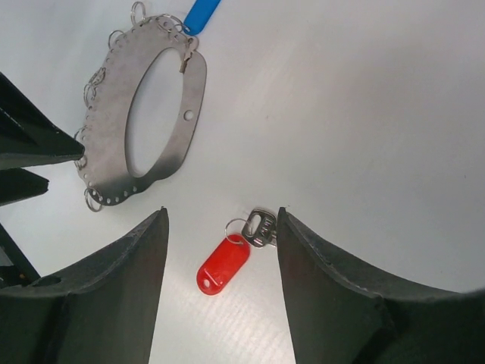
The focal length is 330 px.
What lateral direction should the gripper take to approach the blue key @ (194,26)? left
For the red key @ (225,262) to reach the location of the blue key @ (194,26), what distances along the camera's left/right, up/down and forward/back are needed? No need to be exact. 3 cm left; 19 cm up; 5 cm forward
